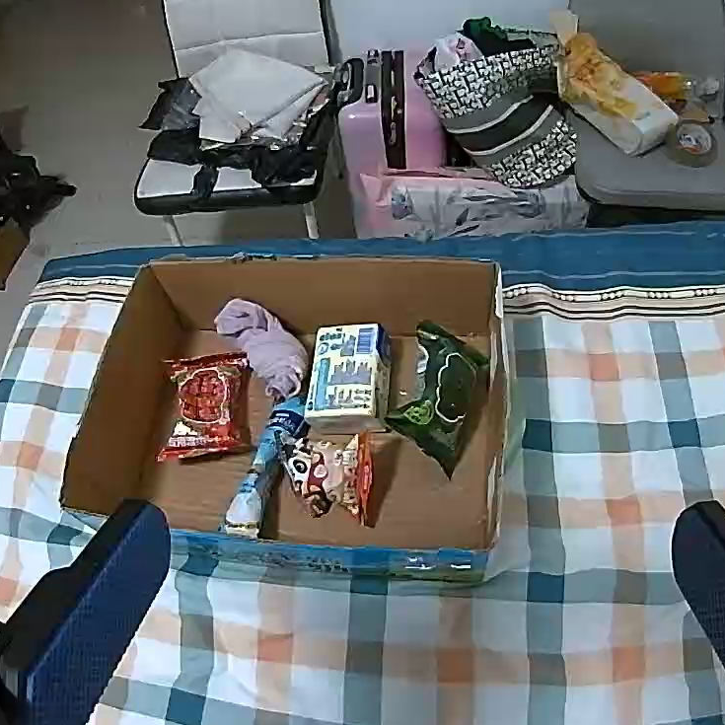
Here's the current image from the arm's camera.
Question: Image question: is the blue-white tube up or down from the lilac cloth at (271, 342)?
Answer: down

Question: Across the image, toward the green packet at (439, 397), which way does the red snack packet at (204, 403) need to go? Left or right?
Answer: right

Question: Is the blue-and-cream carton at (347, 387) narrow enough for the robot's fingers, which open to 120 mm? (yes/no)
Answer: yes

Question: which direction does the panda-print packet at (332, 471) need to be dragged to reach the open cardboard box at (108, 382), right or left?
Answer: left

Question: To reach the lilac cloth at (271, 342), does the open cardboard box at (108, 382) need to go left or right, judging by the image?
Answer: right

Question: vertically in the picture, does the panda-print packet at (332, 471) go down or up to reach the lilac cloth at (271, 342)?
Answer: up

